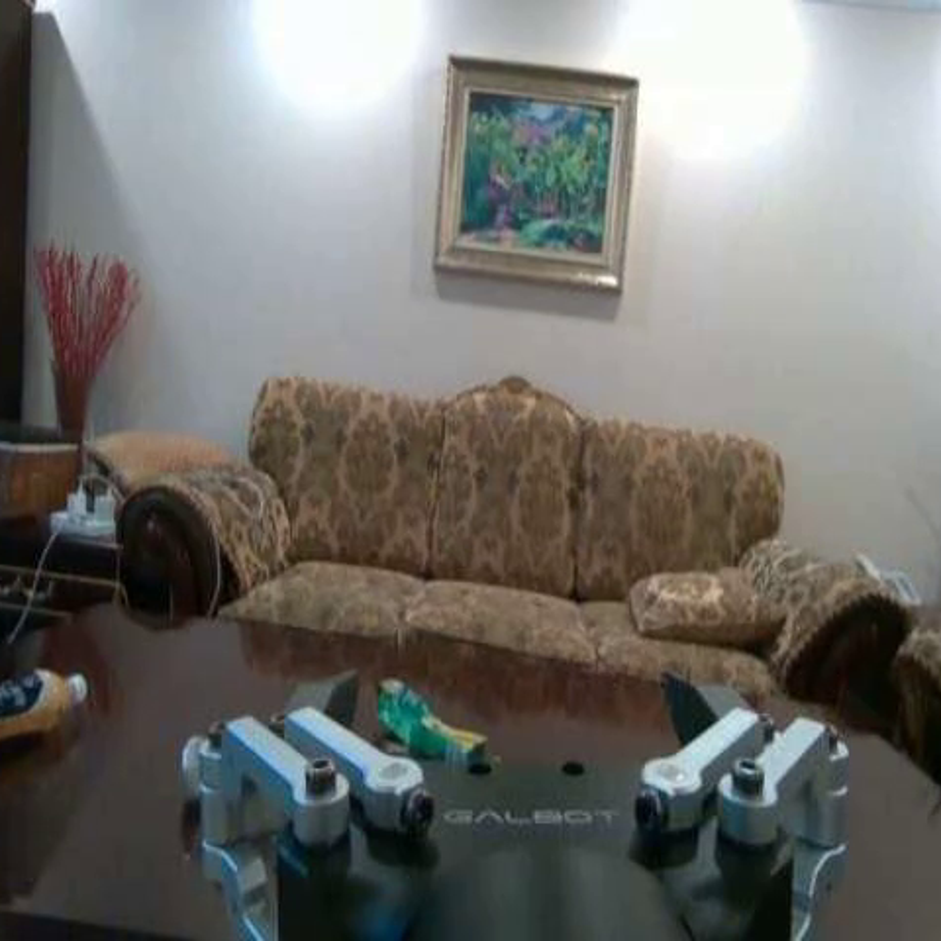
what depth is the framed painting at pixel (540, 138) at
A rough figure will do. I'd say 266 centimetres.
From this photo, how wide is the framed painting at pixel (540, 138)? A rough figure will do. 79 centimetres wide.
